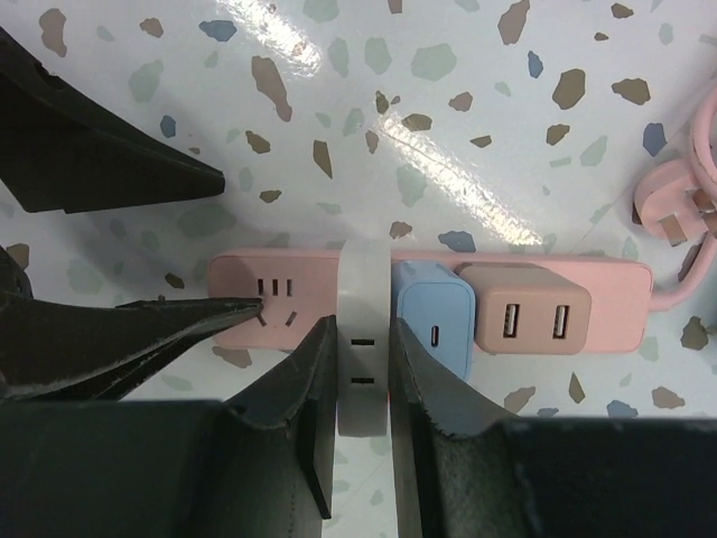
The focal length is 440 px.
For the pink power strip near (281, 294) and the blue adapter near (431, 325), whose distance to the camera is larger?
The pink power strip.

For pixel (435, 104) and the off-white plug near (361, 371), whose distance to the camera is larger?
Pixel (435, 104).

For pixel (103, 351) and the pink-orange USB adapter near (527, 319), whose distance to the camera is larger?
The pink-orange USB adapter near (527, 319).

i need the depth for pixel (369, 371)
13.4 cm.

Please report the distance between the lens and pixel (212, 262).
19.2 cm.

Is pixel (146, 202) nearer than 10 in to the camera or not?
Yes.

